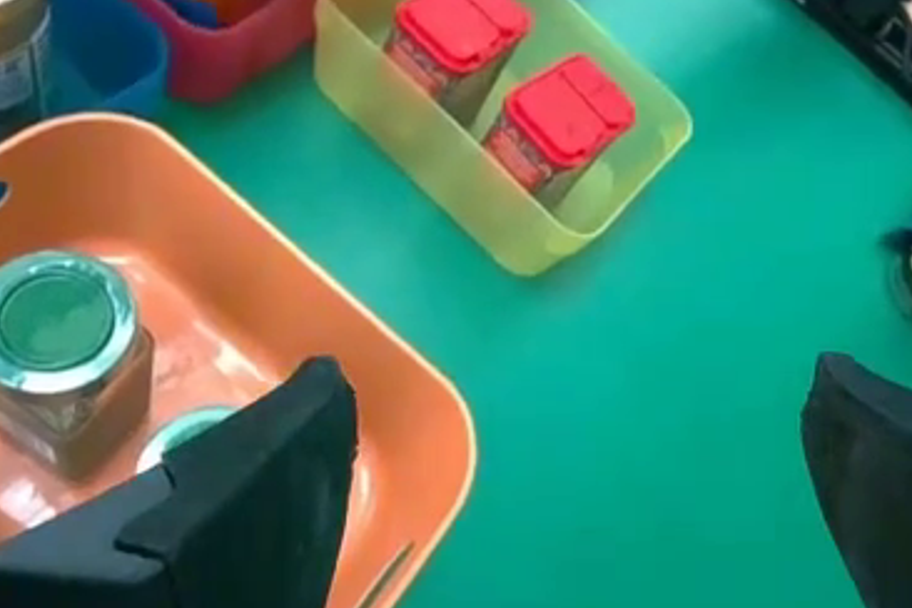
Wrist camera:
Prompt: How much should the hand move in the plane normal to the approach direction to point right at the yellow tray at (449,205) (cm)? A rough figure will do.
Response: Move 4 centimeters to the left and 6 centimeters down.

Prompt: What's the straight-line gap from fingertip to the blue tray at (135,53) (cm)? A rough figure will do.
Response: About 32 centimeters.

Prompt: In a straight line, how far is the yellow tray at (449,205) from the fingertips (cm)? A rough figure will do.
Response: Close to 32 centimeters.

